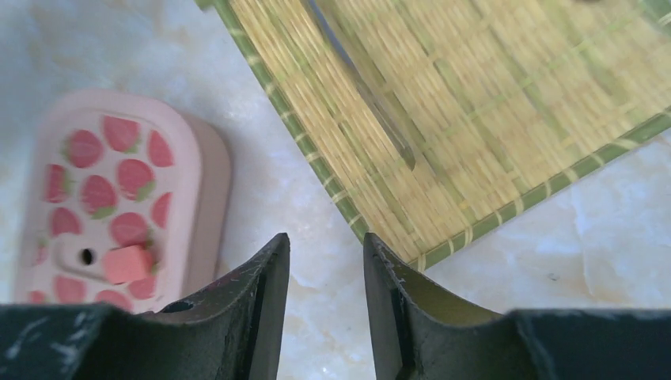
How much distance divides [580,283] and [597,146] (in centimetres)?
8.2

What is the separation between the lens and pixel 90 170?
18.8 centimetres

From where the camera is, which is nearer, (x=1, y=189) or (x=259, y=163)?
(x=259, y=163)

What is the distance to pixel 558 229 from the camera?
0.674 ft

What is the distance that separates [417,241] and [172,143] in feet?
0.481

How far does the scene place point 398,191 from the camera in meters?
0.208

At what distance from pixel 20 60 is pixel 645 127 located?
1.351ft

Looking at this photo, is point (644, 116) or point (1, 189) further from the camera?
point (1, 189)

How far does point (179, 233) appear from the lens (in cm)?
17.9

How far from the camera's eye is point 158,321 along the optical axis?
40mm

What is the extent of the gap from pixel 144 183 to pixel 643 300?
29.4 cm

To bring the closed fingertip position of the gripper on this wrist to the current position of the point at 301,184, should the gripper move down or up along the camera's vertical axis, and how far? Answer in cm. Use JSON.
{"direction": "up", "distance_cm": 2.6}

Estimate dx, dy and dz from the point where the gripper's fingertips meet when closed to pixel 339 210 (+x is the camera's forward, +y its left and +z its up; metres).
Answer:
(0.059, -0.006, 0.009)

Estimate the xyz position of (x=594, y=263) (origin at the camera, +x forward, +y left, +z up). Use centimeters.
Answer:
(20.3, -15.5, -4.2)

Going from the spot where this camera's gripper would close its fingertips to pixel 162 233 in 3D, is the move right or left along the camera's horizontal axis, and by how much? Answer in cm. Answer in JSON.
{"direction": "left", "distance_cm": 8.8}

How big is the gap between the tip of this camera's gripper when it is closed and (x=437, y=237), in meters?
0.083

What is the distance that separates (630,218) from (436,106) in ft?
0.433

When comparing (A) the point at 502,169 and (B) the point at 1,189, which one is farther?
(B) the point at 1,189

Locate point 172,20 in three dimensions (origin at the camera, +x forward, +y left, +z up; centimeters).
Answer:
(23.3, 11.3, 11.9)

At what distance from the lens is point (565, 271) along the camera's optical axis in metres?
0.206

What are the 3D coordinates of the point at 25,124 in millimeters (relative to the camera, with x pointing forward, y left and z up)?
(251, 231, 50)

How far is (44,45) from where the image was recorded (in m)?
0.247

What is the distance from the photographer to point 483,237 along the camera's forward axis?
21.1cm

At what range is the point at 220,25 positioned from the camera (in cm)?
22.9

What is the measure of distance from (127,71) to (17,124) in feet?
0.320
